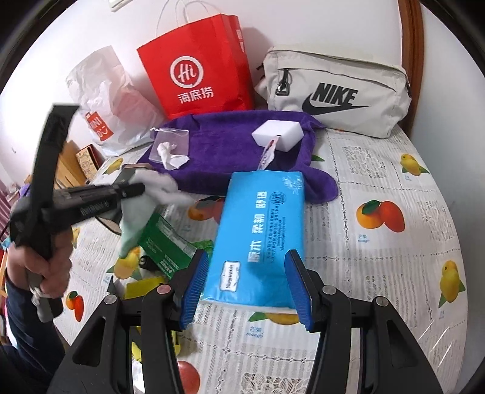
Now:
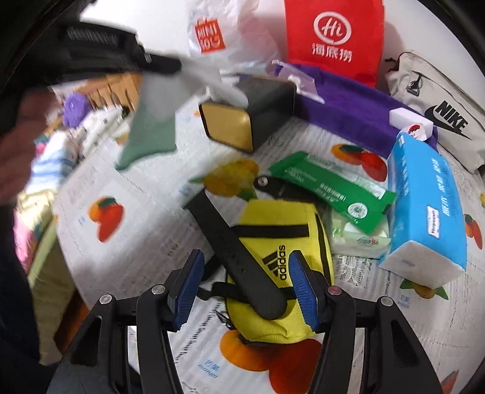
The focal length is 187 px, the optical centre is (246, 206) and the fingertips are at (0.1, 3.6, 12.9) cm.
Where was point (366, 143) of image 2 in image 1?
[217, 191]
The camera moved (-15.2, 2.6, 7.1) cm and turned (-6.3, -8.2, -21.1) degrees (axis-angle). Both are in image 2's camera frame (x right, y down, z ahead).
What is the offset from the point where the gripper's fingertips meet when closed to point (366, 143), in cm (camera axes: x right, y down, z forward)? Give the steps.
Same point in image 1: (217, 191)
Lens distortion: too large to triangulate
Depth ≈ 21.0 cm
Right of the camera ≈ 16.6 cm
Down from the camera ≈ -8.7 cm
From the fingertips = (right, down, depth) - fingertips = (16.6, -8.7, 21.0) - (0.1, 3.6, 12.9) = (16.5, -12.3, 8.1) cm
Between the fingers? no
